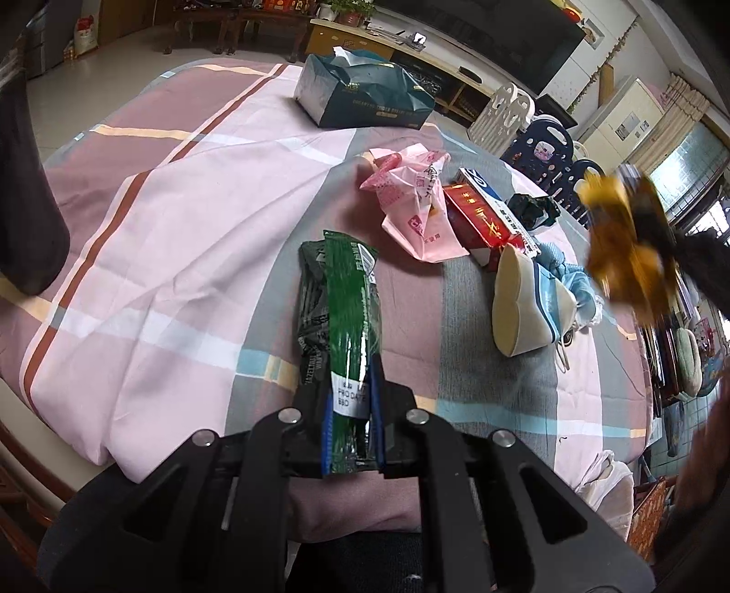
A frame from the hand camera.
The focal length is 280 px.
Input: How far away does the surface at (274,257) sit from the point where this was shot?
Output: 17.7 cm
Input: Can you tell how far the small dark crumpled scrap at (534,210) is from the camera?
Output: 28.0 cm
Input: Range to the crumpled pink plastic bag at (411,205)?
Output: 19.1 cm
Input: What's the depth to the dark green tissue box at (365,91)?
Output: 24.9 cm
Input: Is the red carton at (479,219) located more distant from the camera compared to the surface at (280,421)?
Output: yes
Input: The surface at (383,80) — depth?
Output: 25.8 cm
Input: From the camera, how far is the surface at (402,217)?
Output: 19.7 cm
